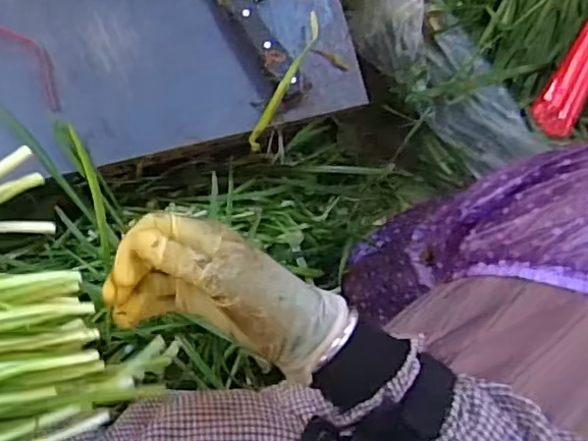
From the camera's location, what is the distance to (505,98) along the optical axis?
784mm

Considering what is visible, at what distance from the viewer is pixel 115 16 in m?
0.590

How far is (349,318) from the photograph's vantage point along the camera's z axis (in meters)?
0.413

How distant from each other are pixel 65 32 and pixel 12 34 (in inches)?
2.07

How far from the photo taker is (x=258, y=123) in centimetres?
61.1

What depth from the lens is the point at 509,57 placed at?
2.553 ft

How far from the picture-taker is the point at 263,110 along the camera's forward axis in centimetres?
60.8

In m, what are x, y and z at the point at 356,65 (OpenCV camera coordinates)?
(0.053, -0.154, 0.643)

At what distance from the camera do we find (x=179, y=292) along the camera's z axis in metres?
0.429

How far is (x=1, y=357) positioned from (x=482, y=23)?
0.673 meters

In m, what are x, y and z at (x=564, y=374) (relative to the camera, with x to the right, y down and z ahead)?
(0.187, 0.114, 0.500)

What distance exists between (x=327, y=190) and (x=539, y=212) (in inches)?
13.40

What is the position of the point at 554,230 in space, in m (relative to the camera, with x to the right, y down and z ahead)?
(0.183, 0.009, 0.509)

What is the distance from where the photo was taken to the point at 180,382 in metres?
0.618

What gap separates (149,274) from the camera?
1.377 feet
